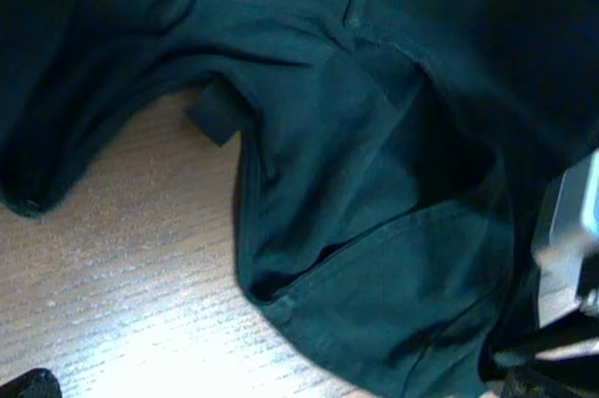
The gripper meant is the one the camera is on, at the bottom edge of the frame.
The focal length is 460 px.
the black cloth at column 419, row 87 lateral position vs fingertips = 7.1 cm right
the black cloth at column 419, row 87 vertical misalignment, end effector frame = 3.6 cm up
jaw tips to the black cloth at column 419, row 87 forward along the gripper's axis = 15.8 cm
